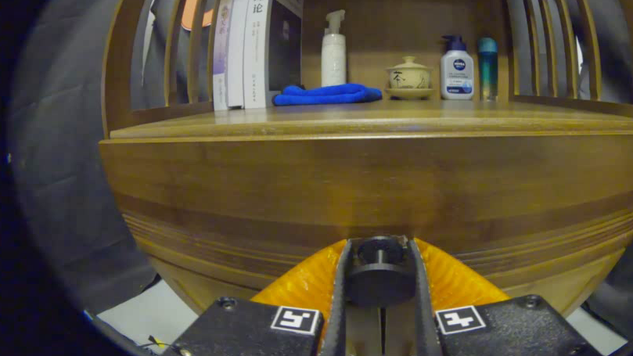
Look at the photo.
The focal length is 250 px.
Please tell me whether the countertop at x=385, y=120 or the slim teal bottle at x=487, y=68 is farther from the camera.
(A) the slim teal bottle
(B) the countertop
(A)
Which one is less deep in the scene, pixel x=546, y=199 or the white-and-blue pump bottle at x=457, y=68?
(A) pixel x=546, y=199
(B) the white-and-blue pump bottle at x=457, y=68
(A)
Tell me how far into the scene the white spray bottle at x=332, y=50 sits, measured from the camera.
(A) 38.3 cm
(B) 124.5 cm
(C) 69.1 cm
(A)
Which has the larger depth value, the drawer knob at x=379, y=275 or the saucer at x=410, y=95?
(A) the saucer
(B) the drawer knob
(A)
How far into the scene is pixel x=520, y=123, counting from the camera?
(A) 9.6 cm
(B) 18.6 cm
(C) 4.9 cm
(A)
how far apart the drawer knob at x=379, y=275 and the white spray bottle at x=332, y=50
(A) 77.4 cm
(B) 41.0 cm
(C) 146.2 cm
(B)
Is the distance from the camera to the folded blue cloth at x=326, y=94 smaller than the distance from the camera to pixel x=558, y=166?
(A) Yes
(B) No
(B)
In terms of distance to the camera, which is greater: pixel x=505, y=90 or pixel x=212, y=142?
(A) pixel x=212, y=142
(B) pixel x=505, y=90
(B)
